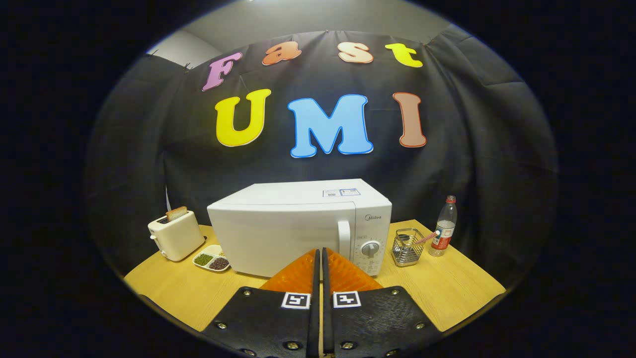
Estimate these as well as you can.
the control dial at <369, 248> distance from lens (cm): 30.4
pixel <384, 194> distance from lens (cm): 67.8
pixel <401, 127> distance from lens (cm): 61.6
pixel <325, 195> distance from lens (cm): 36.0
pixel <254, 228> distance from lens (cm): 30.0
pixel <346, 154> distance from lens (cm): 67.2
